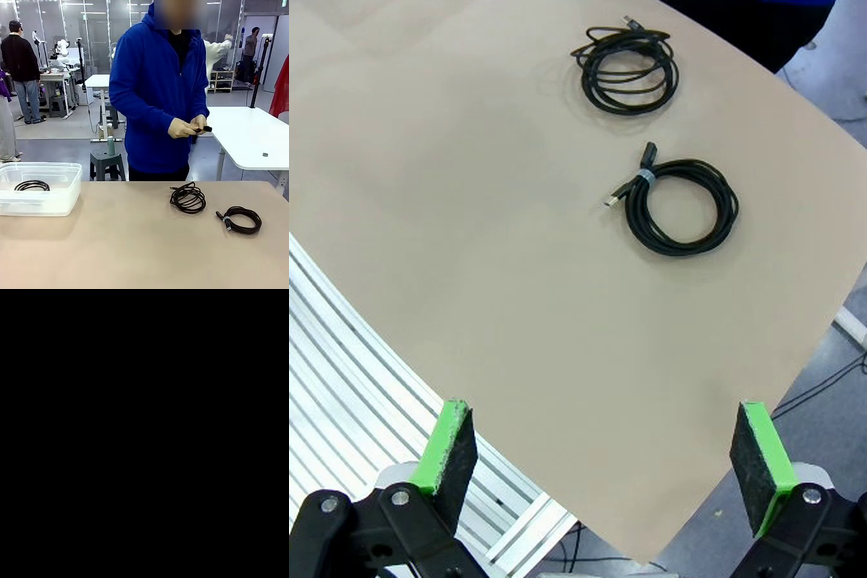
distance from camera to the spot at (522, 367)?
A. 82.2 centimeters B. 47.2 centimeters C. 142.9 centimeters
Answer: B.
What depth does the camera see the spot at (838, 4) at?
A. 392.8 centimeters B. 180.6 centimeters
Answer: B.
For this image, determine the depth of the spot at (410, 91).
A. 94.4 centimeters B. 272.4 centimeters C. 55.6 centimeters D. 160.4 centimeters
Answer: C.
